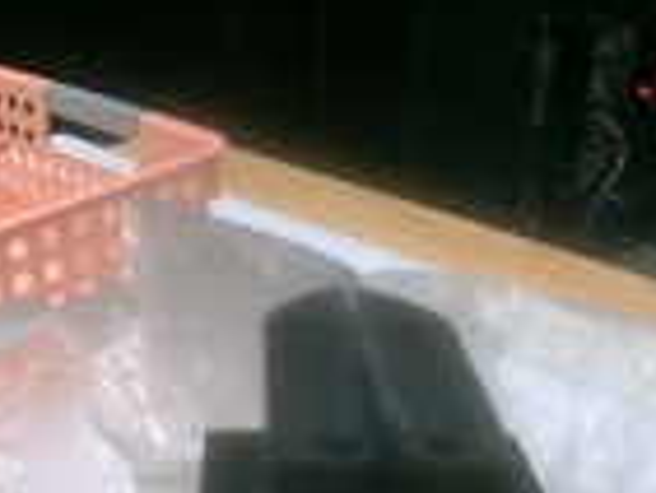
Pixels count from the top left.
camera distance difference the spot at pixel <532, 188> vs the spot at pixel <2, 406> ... 5 feet
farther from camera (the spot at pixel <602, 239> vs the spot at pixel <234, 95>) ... the spot at pixel <602, 239>
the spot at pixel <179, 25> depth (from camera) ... 5 feet
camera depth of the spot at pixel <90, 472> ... 1 foot
